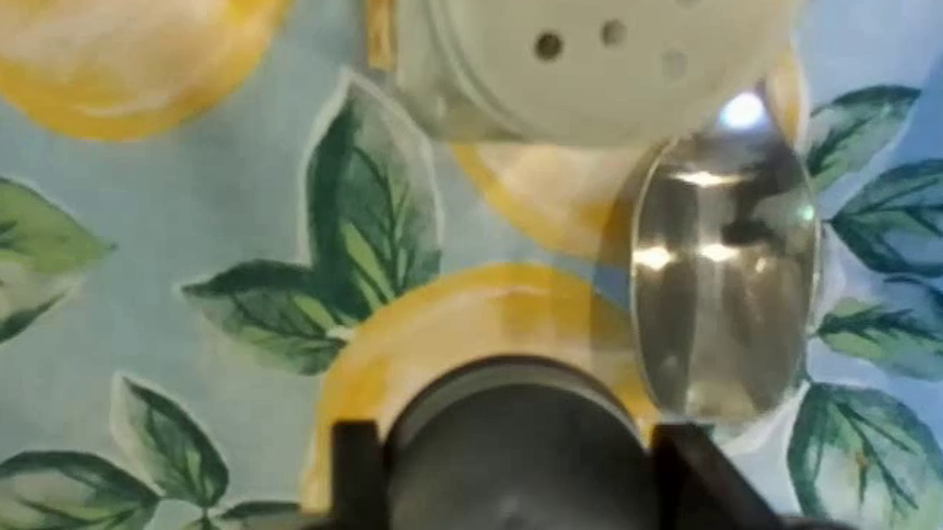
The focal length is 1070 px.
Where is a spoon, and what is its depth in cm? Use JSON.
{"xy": [728, 226], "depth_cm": 20.2}
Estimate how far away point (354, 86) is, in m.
0.212
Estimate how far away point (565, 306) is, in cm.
22.7
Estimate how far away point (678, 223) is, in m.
0.204
